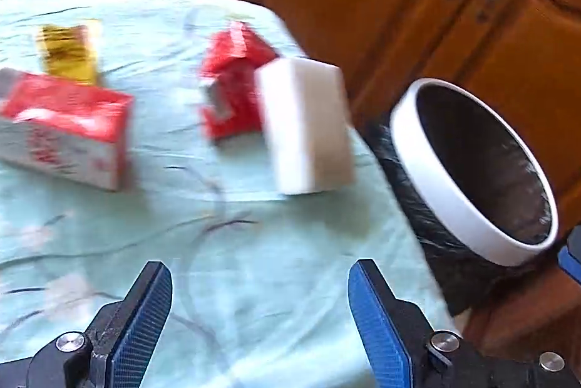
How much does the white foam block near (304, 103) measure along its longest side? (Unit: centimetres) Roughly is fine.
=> 8
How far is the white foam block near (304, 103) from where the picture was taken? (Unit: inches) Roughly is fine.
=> 9
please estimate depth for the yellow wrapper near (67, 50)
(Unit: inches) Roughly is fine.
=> 8
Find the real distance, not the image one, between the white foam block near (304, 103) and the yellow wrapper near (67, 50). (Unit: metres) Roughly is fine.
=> 0.14
